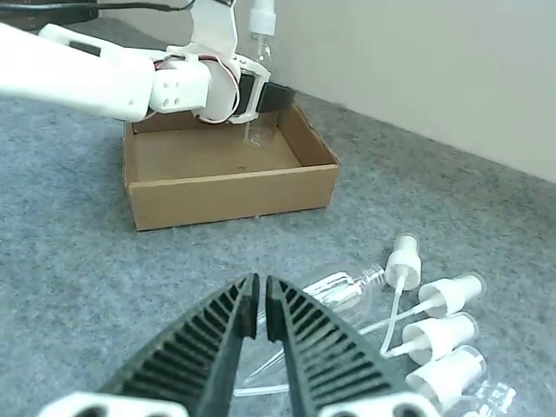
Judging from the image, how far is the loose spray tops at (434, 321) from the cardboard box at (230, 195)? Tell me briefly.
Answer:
I get 156 mm.
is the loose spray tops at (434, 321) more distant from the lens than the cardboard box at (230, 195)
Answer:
No.
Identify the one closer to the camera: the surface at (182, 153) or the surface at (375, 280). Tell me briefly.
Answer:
Looks like the surface at (375, 280).
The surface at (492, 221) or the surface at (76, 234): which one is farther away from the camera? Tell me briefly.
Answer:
I think the surface at (492, 221).
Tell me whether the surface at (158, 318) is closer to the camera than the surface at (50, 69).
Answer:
No.
